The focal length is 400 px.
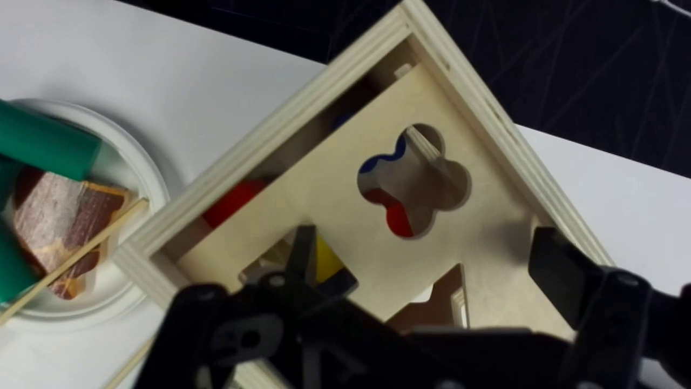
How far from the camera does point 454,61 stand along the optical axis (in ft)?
0.441

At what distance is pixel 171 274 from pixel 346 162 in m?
0.071

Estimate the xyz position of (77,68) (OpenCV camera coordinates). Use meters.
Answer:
(-0.169, -0.079, 0.246)

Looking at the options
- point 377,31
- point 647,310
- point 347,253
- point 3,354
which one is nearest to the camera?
point 647,310

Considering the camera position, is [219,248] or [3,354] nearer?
[219,248]

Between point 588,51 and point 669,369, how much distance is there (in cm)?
121.7

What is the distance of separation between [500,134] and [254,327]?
4.13 inches

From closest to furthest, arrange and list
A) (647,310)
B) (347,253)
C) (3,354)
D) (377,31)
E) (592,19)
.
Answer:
(647,310) → (377,31) → (347,253) → (3,354) → (592,19)

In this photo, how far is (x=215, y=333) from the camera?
95mm

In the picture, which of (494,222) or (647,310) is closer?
(647,310)

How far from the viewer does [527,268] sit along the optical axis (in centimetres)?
16.0

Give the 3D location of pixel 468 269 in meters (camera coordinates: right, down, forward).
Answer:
(0.047, 0.029, 0.156)

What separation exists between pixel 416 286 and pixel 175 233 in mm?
89

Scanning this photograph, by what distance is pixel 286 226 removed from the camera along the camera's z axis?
0.141m

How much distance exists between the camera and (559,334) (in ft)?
0.547

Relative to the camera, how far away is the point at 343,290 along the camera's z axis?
144 mm

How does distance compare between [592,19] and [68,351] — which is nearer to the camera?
[68,351]

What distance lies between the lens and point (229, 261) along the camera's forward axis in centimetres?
14.1

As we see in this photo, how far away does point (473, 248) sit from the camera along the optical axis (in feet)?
0.509

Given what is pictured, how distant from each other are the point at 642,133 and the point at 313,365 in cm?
138.1

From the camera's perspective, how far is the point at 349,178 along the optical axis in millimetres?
141

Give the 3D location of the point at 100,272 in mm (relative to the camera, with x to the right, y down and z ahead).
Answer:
(-163, 50, 260)

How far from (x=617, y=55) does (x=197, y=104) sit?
124.4 cm
